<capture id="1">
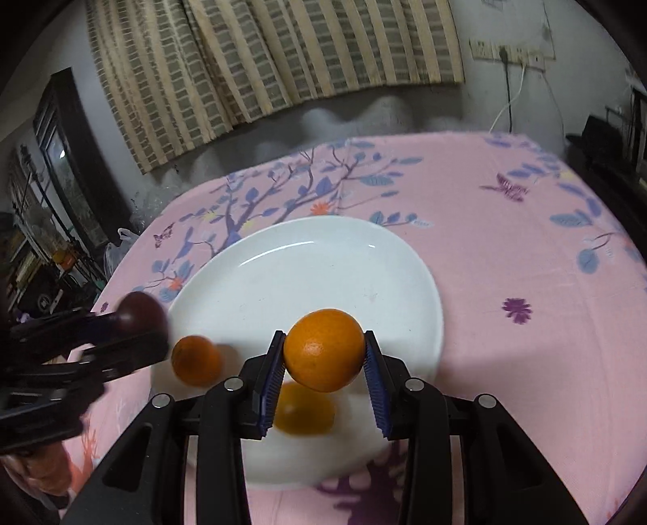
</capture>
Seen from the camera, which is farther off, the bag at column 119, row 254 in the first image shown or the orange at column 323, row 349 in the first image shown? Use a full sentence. Of the pair the bag at column 119, row 254 in the first image shown and the orange at column 323, row 349 in the first image shown, the one farther out is the bag.
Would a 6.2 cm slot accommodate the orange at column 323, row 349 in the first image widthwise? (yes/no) Yes.
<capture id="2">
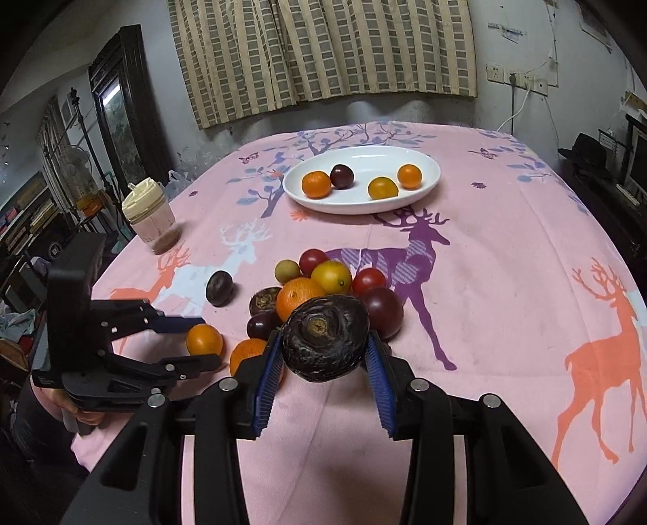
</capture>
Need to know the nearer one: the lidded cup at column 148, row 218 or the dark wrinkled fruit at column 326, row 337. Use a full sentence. In the comparison between the lidded cup at column 148, row 218 and the dark wrinkled fruit at column 326, row 337, the closer to the camera is the dark wrinkled fruit.
